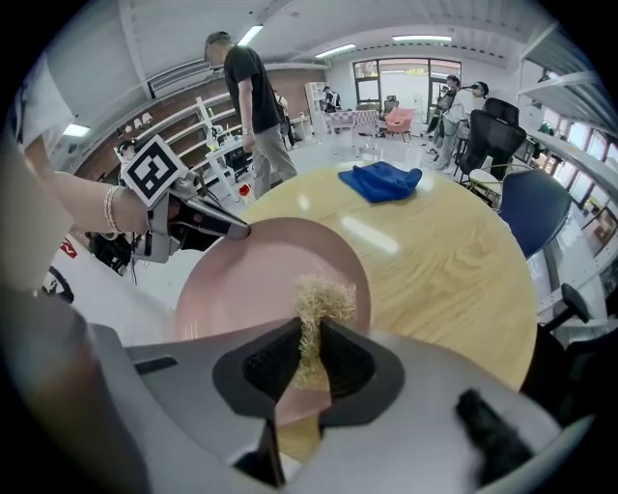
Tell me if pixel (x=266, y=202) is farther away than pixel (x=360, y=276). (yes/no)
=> Yes
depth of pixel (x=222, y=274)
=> About 20.8 cm.
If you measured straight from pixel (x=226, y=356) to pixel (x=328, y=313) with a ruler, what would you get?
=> Around 7.7 cm, point to point.
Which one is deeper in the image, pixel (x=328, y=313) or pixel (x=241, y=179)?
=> My answer is pixel (x=241, y=179).
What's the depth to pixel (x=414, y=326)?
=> Roughly 12.4 cm.
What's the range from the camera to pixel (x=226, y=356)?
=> Maybe 5.0 cm.
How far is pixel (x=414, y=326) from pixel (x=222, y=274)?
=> 26.7 cm or so.
